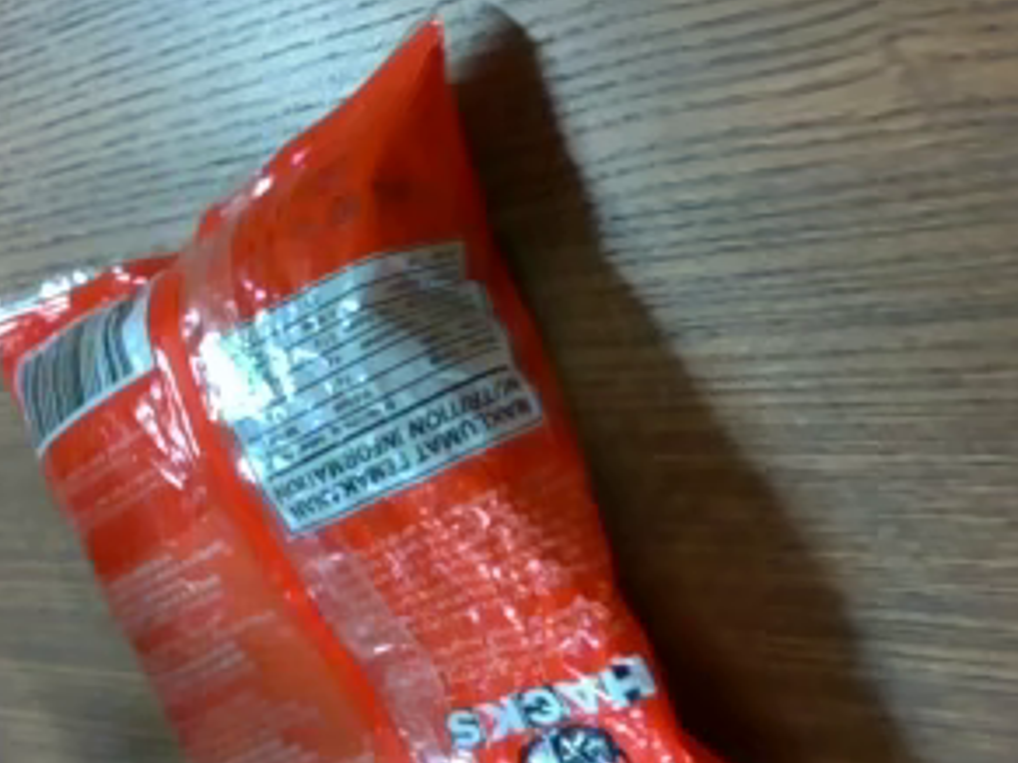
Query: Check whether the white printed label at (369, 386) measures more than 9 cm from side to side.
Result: nope
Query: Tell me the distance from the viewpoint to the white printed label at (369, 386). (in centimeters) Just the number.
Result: 15
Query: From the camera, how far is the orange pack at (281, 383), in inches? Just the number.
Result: 6
